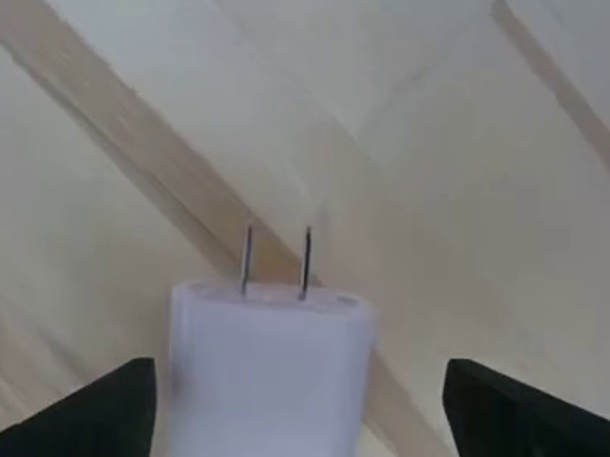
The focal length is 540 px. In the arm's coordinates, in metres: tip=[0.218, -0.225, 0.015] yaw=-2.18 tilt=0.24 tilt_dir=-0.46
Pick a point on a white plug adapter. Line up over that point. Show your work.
White plug adapter: pixel (265, 391)
Going straight down, the gripper lands at: (303, 375)
Error right in the picture: about -0.009 m
Error up in the picture: about -0.004 m
Picture right, in the arm's axes = (cos(yaw), sin(yaw)) = (cos(-2.18), sin(-2.18)) = (-0.572, -0.820)
Picture up, in the arm's axes = (-sin(yaw), cos(yaw)) = (0.820, -0.572)
Move = error right * picture right + error up * picture up = -0.009 * (-0.572, -0.820) + (-0.004) * (0.820, -0.572) = (0.002, 0.010) m
New position = tip + move = (0.218, -0.225) + (0.002, 0.010) = (0.220, -0.215) m
Length of the move = sqrt(0.002^2 + 0.010^2) = 0.010 m
Already lined up (within 0.02 m)? 0.010 < 0.02, so yes
